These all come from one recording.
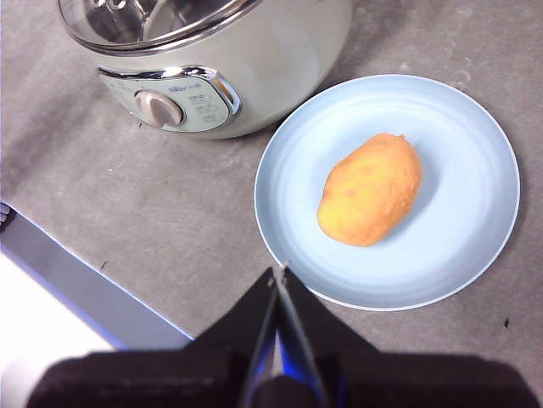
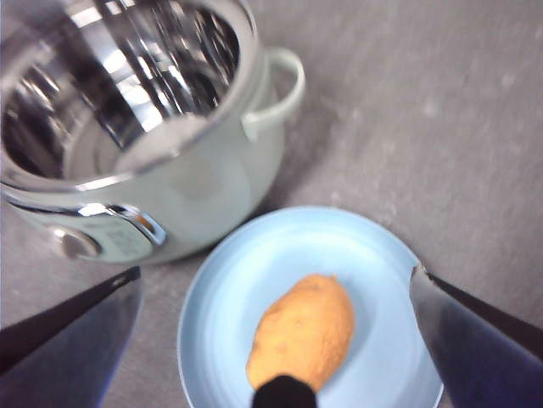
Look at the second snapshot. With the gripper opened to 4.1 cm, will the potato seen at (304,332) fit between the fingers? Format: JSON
{"result": false}
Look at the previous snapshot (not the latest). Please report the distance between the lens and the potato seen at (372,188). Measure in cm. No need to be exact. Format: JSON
{"result_cm": 27}
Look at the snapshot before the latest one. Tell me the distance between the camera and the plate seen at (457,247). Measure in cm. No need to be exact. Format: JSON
{"result_cm": 29}
